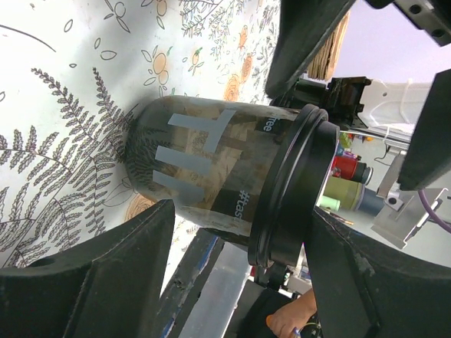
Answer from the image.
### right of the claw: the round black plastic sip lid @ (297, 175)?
yep

